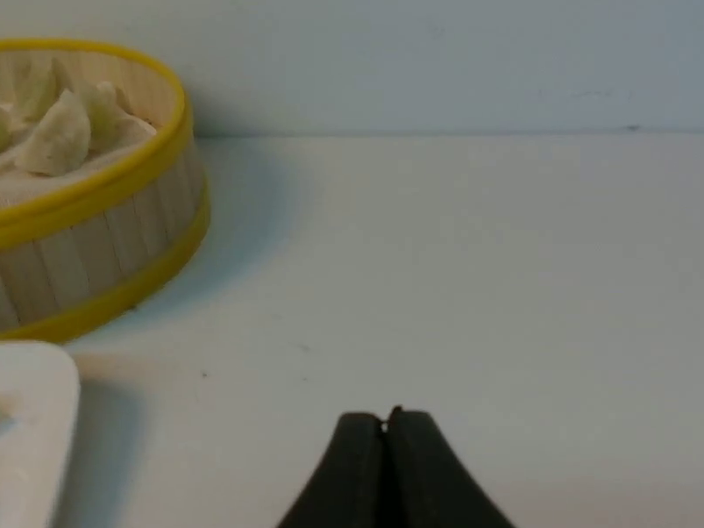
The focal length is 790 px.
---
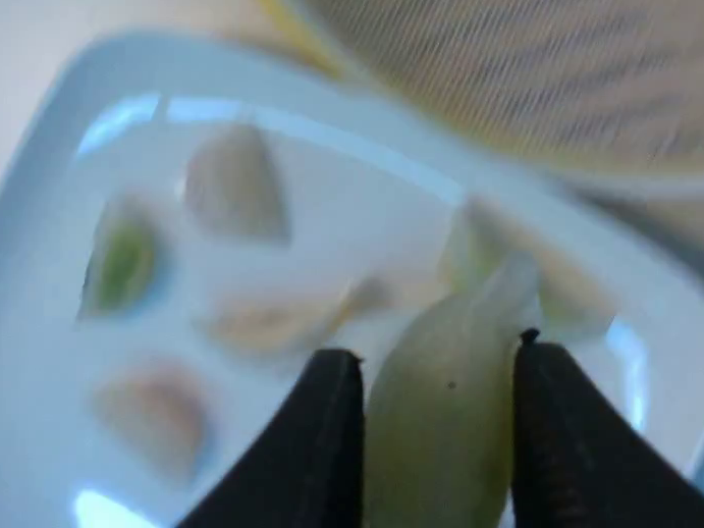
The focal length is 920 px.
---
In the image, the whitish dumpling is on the left.
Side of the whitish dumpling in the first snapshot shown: left.
